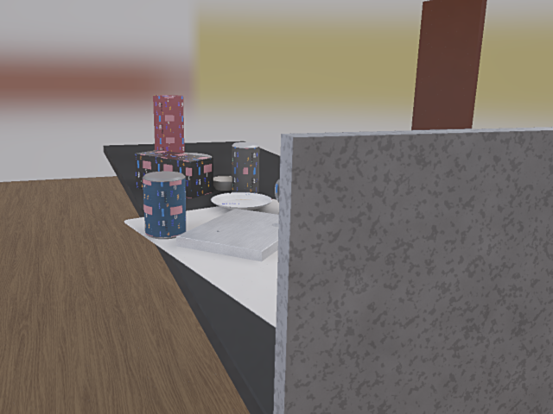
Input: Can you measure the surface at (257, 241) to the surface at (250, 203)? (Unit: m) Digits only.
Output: 0.307
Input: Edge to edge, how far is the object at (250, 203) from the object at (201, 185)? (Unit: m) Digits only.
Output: 0.067
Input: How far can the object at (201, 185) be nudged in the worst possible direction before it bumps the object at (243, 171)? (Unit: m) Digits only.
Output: 0.045
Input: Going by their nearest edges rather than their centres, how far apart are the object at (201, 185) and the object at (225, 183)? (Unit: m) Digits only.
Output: 0.018
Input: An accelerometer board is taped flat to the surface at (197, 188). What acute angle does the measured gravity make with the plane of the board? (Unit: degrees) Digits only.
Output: 0
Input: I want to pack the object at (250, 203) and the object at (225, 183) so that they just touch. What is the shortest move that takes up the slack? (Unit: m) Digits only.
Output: 0.082
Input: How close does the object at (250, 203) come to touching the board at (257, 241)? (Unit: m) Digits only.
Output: 0.023
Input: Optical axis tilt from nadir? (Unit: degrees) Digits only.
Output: 75
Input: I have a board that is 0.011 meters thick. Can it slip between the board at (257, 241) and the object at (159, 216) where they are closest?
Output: Yes
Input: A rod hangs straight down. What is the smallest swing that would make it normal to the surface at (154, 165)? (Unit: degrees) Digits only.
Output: 90
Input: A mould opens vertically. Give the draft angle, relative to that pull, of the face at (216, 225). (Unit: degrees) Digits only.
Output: 90
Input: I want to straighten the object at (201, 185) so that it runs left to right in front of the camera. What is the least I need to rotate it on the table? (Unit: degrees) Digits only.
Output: 33
